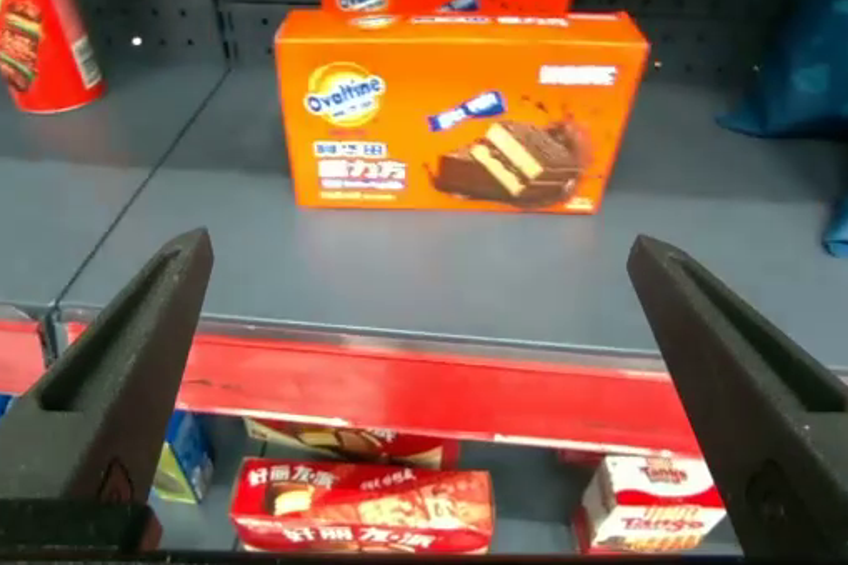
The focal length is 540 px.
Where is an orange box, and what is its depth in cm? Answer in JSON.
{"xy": [457, 112], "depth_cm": 29.7}
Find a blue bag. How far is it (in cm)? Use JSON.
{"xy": [815, 95], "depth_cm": 36.6}
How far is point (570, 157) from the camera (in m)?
0.315
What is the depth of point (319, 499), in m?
0.502
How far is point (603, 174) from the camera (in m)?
0.318
